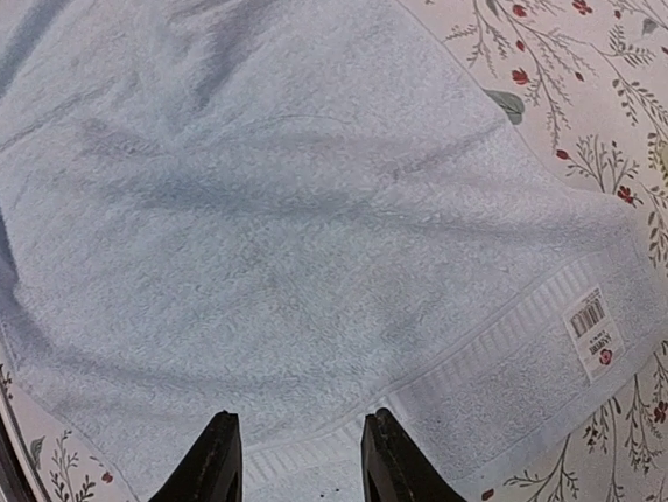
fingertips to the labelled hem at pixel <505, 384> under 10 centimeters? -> No
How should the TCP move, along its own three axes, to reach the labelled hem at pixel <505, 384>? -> 10.5 centimeters right, 6.0 centimeters down, 5.8 centimeters forward
